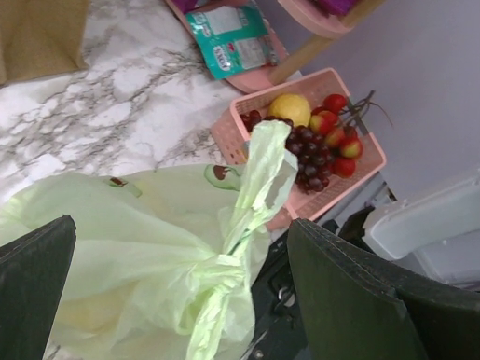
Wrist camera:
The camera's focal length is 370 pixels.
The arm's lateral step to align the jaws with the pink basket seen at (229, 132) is 0.054 m right.
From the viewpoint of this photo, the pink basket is 0.553 m away.
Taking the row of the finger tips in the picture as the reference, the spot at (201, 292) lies below it.
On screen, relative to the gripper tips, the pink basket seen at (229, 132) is higher.
